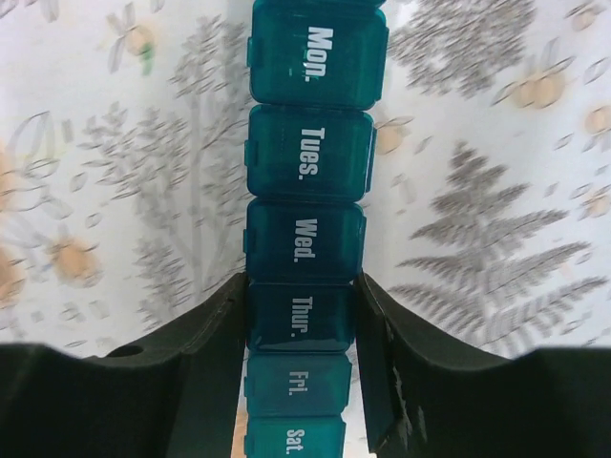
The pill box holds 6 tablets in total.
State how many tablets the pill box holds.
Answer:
The pill box holds 6 tablets.
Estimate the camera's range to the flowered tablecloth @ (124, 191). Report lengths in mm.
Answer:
Around 144 mm
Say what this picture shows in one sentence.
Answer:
A black gripper is positioned around a long teal weekly pill box lying on a white surface with a plant and flower pattern.
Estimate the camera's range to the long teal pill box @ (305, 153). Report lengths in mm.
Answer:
Around 119 mm
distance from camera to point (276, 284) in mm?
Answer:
Around 129 mm
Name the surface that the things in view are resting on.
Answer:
A white cloth-like surface with a floral print
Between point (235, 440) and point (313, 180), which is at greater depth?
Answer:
Point (235, 440)
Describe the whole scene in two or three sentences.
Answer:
A teal pill organizer with lids labeled by day of the week in white runs down the middle of the view. Two black gripper fingers come in from the bottom corners and meet its sides near the Thursday lid. The surface beneath is white, printed with grey leaves and flowers and some pale orange spots.
